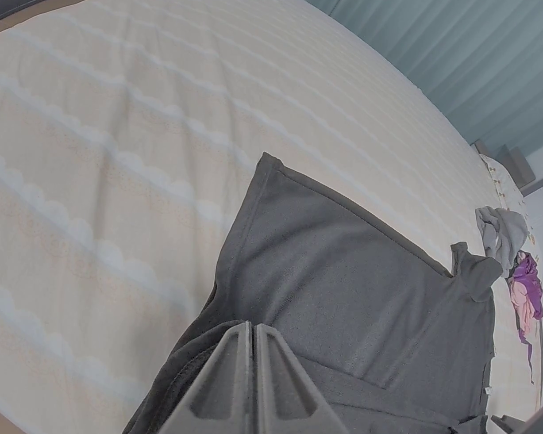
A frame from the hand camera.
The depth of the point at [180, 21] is 31.5 centimeters.
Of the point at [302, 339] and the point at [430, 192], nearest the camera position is the point at [302, 339].
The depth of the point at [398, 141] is 46.3 centimeters.
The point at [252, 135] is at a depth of 26.0 centimeters.
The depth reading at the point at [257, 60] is 34.5 centimeters.
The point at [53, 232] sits 12.7 centimeters from the camera.
